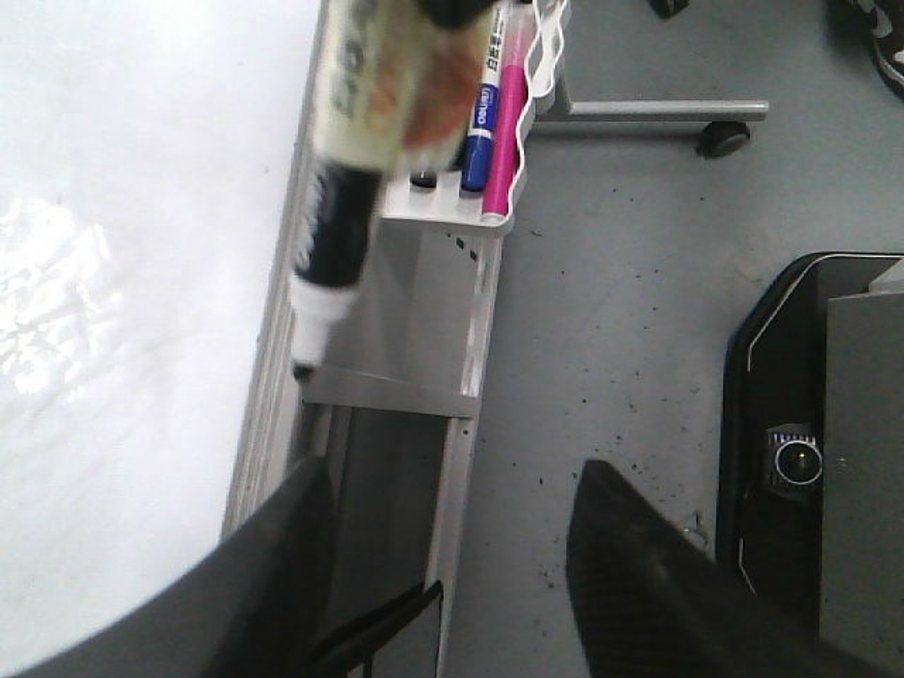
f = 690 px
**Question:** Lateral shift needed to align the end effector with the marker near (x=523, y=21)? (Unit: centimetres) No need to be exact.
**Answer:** right by 5

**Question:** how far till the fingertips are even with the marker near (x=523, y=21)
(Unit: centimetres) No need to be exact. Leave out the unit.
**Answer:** 36

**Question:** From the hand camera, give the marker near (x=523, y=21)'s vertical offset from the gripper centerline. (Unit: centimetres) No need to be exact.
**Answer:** up by 9

